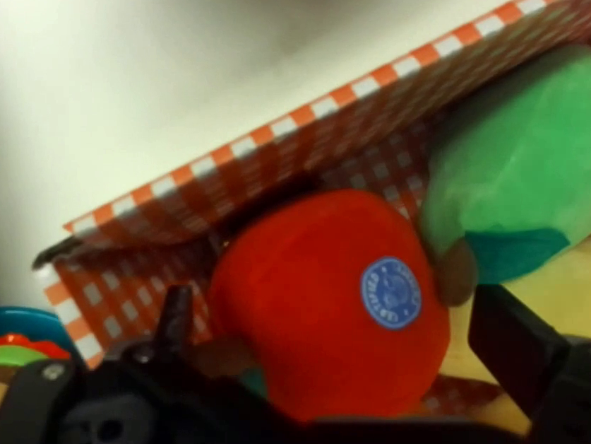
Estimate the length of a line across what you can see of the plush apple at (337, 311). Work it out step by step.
True size ≈ 6.7 cm
Edges: (252, 348), (432, 271)
Size in pixels = √((432 − 252)² + (348 − 271)²) = 196 px
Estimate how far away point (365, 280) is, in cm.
16.1
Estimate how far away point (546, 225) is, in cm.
16.8
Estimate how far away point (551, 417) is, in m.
0.088
